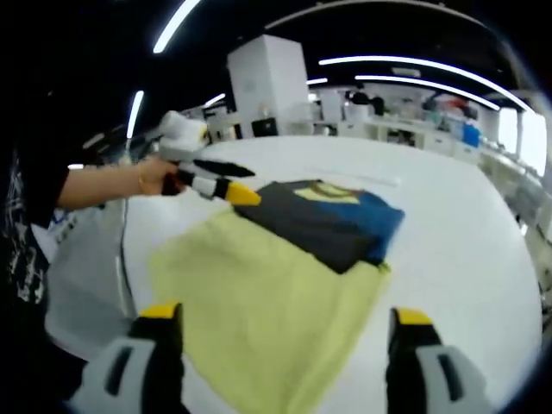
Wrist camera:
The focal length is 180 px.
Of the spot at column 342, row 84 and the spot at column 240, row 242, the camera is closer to the spot at column 240, row 242.
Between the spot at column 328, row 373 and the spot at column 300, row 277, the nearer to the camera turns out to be the spot at column 328, row 373.
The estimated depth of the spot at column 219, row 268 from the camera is 0.258 metres.
